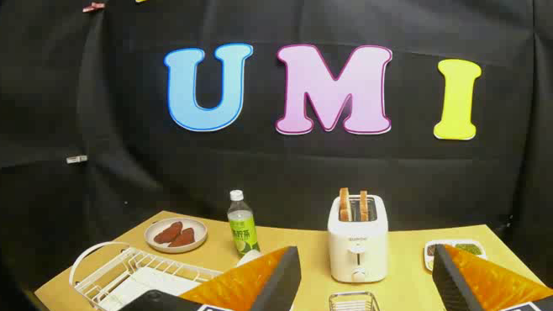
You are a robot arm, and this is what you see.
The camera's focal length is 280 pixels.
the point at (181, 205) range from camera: 37 in
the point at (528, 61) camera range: 25 in
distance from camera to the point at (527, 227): 27 in
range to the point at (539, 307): 2 in
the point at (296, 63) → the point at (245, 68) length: 6 in
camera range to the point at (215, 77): 32 in
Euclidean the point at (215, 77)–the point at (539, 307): 35 in
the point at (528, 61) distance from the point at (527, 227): 29 in
